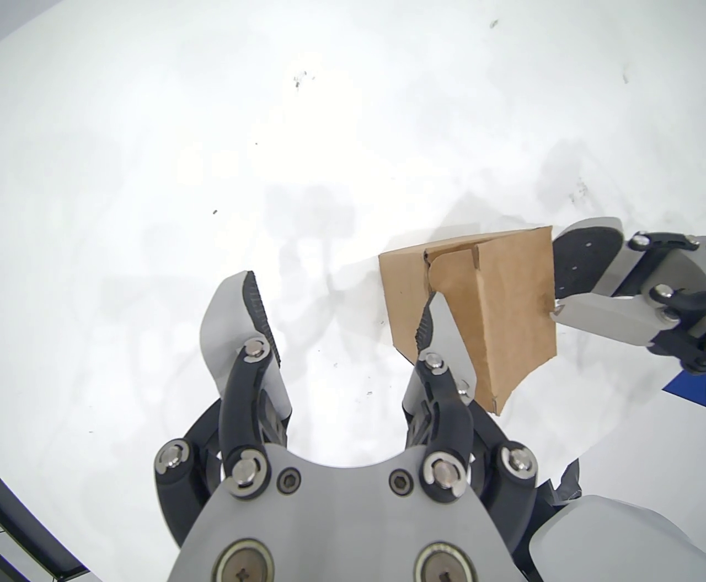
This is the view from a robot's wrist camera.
Which sits in front relative to the camera, the carton located at (496, 298) or the spot at (195, 317)?
the carton located at (496, 298)

Which sits in front relative to the camera, the spot at (589, 63) or the spot at (498, 273)?
the spot at (498, 273)

Which sits in front relative to the camera, the spot at (456, 348) or the spot at (401, 438)?
the spot at (456, 348)

Which sits in front relative to the camera, the spot at (219, 342) or the spot at (538, 35)?
the spot at (219, 342)

Length of the straight line joining the carton located at (496, 298) and the spot at (498, 273)? Use metres.
0.012 metres

